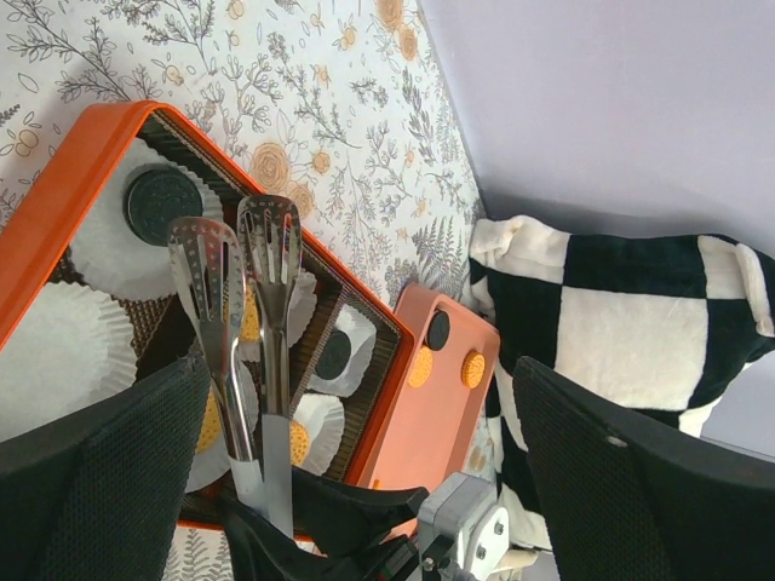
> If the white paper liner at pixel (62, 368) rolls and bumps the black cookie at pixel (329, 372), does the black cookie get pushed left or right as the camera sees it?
right
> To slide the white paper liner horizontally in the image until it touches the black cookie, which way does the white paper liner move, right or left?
right
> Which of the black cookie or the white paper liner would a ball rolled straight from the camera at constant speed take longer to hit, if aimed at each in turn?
the black cookie
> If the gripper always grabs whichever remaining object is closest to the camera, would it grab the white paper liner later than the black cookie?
no
